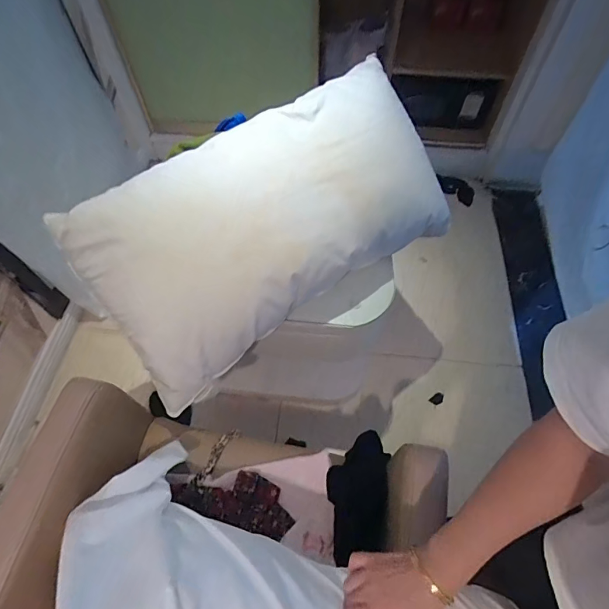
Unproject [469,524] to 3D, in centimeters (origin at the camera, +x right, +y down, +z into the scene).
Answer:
(16.3, 21.8, 40.3)

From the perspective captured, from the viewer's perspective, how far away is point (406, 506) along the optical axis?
570 millimetres

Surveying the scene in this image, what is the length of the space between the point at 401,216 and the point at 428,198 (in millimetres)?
91

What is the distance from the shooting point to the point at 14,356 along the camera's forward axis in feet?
3.897

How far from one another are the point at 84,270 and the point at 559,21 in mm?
1529

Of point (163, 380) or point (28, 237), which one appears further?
point (28, 237)

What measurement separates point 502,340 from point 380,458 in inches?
33.46

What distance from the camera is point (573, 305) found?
1.007 m

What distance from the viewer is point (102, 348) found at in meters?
1.458

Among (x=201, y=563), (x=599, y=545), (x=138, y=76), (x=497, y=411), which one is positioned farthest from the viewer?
(x=138, y=76)

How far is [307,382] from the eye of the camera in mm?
1264

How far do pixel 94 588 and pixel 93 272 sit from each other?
0.479m

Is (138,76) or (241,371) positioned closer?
(241,371)

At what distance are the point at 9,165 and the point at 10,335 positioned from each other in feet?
1.558

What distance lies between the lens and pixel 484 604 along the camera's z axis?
44.6cm

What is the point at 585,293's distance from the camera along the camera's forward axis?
39.11 inches

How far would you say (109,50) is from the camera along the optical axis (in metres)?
1.426

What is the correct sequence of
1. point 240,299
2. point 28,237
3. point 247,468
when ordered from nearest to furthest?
point 240,299 < point 247,468 < point 28,237

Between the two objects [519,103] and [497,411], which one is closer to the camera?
[497,411]

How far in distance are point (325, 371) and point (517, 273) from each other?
840mm

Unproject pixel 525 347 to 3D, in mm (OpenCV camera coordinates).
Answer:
(751, 146, 1382)

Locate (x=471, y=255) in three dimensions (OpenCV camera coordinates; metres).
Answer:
(0.639, -0.189, 1.559)

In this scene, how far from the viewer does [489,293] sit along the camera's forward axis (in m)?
1.483
